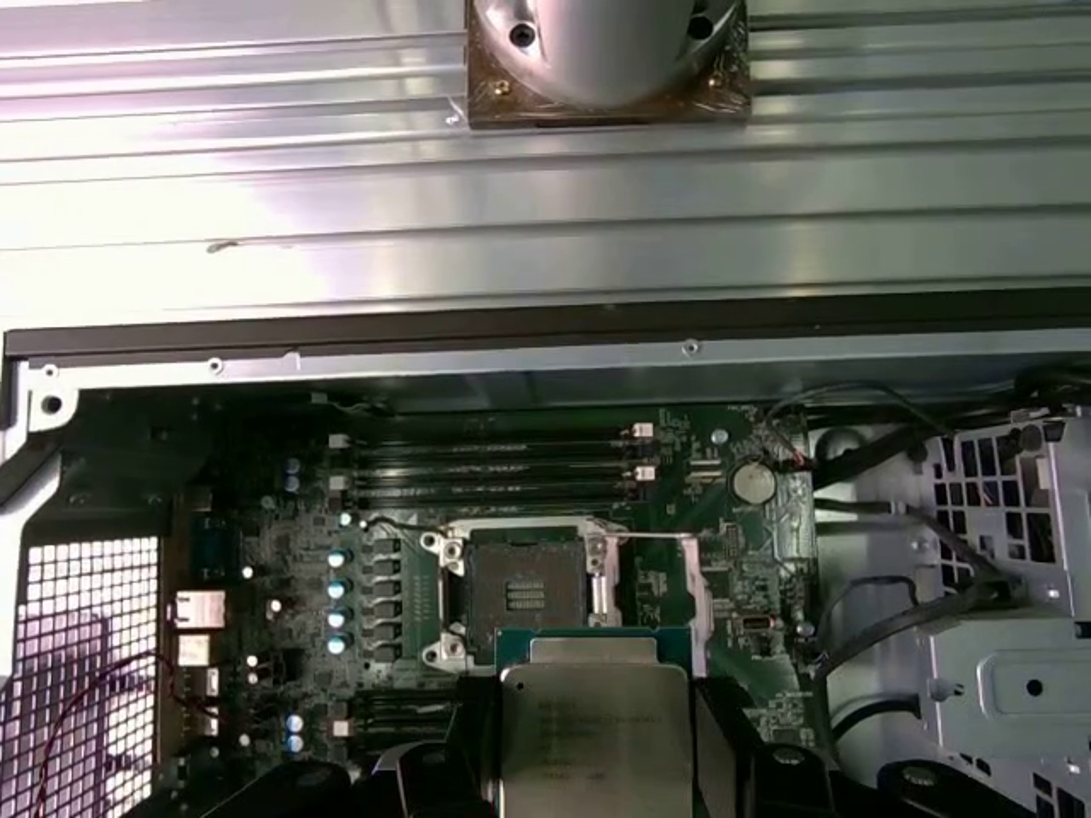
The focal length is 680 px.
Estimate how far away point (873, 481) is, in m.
0.35
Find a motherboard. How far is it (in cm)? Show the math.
Pixel: (372, 546)
Edge pixels: (201, 591), (816, 571)
Size in pixels = sqrt((816 - 201)**2 + (591 - 571)**2) = 615 px
True size ~ 29.1 cm
Depth = focal length * true size / size in pixels = 680 * 29.1 / 615 = 32.2 cm
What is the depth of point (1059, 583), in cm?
25.1
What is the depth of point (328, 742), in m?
0.32
